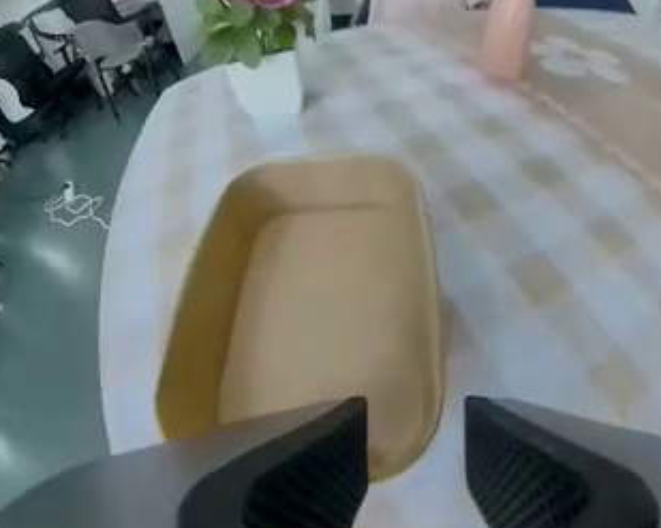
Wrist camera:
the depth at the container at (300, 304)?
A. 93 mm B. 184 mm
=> B
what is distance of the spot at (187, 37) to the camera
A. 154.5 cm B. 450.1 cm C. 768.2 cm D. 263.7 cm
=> D
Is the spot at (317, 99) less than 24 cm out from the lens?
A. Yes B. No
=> B
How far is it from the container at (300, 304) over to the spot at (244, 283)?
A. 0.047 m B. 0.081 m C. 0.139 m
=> A
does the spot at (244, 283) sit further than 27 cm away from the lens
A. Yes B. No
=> B
